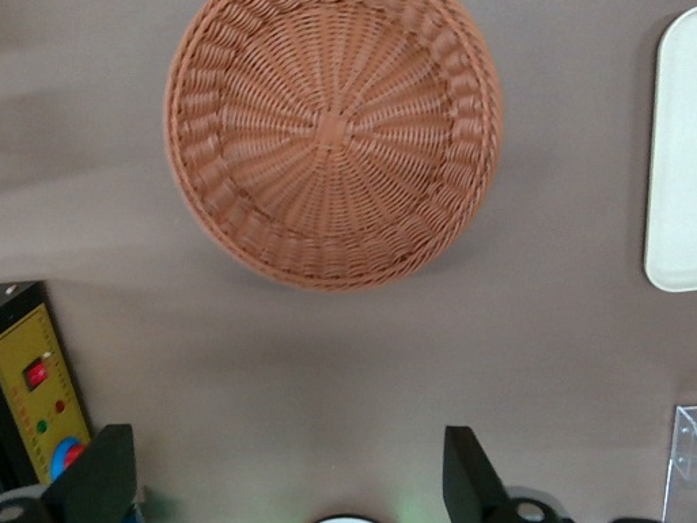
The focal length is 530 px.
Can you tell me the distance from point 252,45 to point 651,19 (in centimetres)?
35.0

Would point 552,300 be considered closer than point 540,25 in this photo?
No

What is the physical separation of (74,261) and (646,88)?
60.0cm

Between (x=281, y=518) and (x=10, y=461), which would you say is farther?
(x=281, y=518)

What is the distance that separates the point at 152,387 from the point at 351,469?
26.4 cm

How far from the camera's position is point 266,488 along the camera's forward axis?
674 mm

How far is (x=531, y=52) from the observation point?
477 millimetres

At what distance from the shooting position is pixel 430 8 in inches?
16.64

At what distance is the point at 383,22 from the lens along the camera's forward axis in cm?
46.0

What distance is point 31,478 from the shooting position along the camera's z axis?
54.7cm

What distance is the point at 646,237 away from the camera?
1.742ft

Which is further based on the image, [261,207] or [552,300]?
[552,300]

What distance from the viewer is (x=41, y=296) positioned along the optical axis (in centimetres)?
57.6

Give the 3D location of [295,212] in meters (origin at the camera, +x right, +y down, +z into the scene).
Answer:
(-0.053, -0.049, 0.527)

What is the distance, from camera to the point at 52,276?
580 millimetres

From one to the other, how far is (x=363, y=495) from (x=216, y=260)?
0.357 meters

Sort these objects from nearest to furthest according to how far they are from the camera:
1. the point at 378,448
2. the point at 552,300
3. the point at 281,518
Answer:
the point at 552,300 < the point at 378,448 < the point at 281,518

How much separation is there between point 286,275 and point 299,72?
7.38 inches

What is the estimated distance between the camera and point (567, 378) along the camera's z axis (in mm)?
595

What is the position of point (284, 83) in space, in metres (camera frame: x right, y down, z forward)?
(-0.059, -0.164, 0.483)

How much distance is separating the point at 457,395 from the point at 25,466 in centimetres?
47.5

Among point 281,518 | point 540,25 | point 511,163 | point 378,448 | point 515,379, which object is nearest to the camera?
point 540,25

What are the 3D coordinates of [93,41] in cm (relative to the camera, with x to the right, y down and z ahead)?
(-24.1, -20.8, 48.8)
